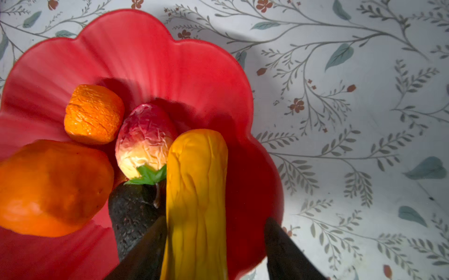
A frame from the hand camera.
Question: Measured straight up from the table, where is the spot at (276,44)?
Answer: 0 millimeters.

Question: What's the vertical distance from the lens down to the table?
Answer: 158 millimeters.

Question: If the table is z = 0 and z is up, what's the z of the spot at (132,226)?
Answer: 47 millimeters.

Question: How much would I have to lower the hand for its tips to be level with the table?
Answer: 61 millimeters.

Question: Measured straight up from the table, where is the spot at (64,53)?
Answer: 46 millimeters.

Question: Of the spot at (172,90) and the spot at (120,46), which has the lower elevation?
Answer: The spot at (172,90).

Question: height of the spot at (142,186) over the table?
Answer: 36 millimeters.

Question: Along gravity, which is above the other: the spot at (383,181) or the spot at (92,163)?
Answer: The spot at (92,163).

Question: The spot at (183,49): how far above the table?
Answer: 46 millimeters.

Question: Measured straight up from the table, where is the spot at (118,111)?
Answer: 29 millimeters.

